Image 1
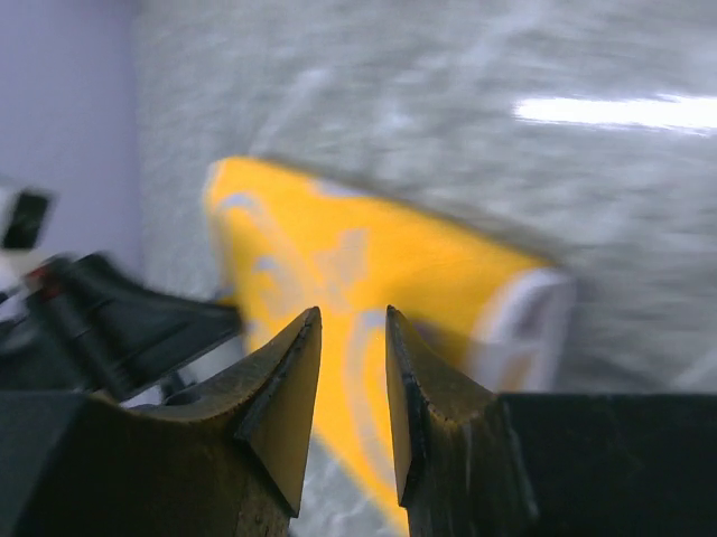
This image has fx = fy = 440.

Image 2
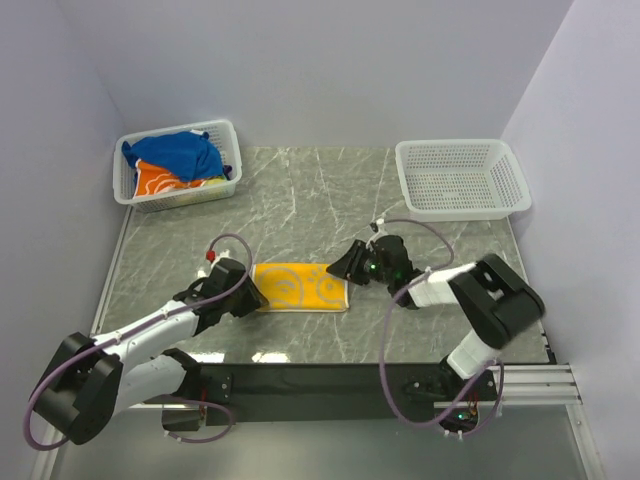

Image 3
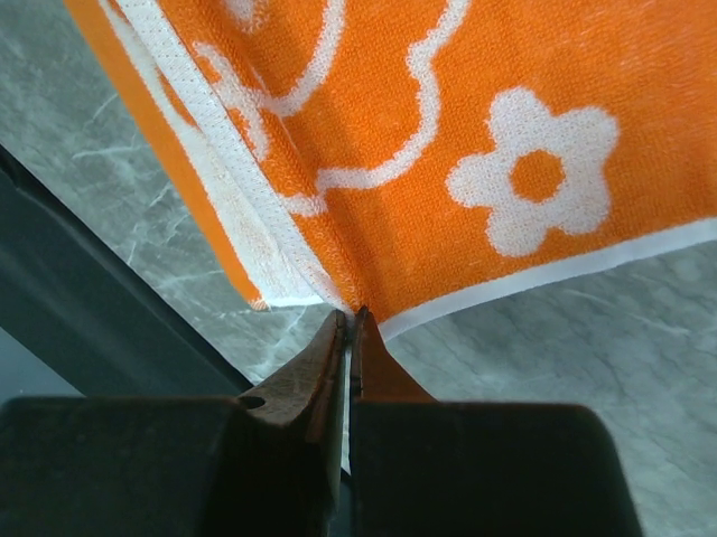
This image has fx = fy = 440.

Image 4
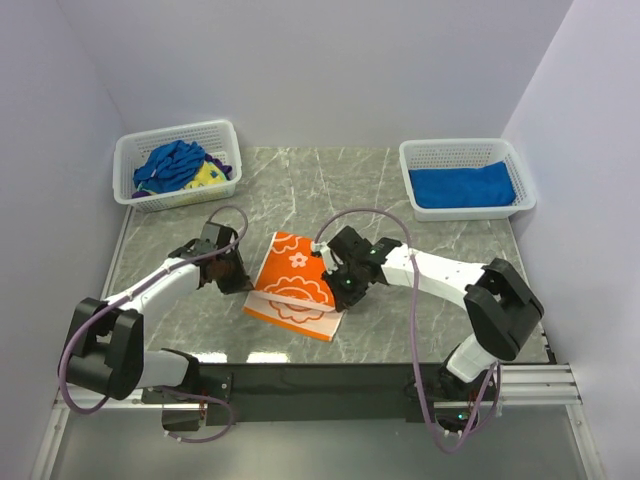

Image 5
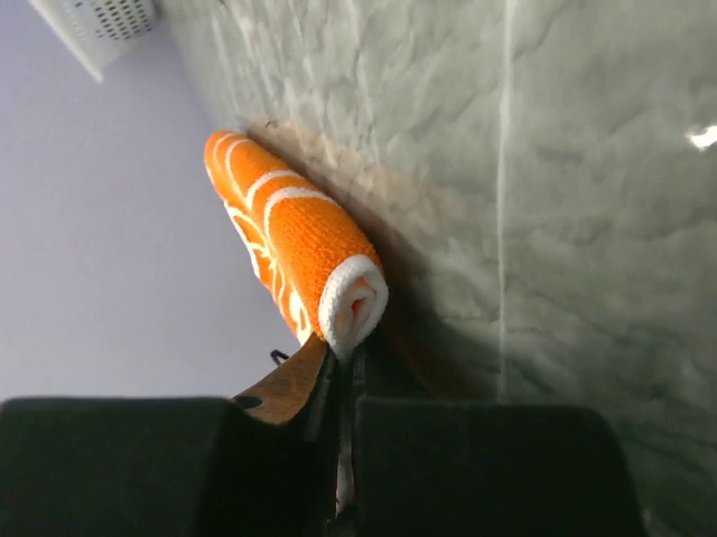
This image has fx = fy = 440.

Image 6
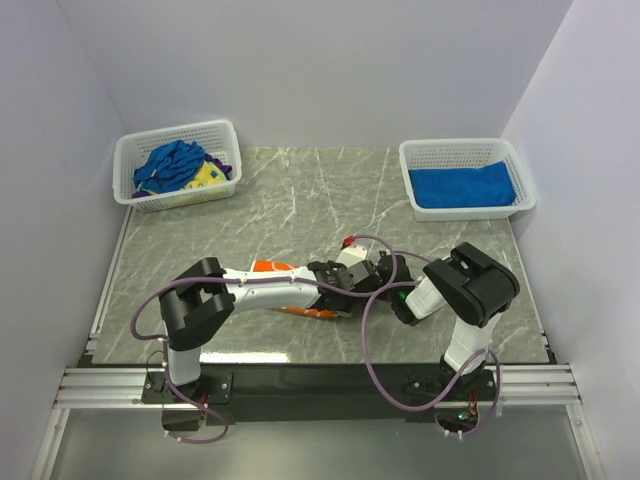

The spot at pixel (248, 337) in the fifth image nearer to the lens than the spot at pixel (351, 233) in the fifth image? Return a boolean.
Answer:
False
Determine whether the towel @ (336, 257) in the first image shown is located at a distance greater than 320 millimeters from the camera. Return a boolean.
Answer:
False
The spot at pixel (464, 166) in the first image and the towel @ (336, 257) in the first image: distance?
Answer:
Best guess: 70 millimeters.
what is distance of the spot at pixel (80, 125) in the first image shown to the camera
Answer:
Close to 593 millimeters.
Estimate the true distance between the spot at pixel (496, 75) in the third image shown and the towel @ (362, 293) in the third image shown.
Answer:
approx 75 millimeters
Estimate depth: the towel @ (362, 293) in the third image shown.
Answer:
Depth: 141 millimeters.
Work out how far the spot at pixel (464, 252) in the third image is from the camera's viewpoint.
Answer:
Roughly 147 millimeters.
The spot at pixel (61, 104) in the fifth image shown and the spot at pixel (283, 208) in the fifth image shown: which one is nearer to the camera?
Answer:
The spot at pixel (283, 208) in the fifth image shown is in front.
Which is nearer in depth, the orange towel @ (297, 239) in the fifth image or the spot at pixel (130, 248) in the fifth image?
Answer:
The orange towel @ (297, 239) in the fifth image is nearer the lens.
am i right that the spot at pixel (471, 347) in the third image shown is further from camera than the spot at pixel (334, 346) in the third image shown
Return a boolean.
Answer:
True
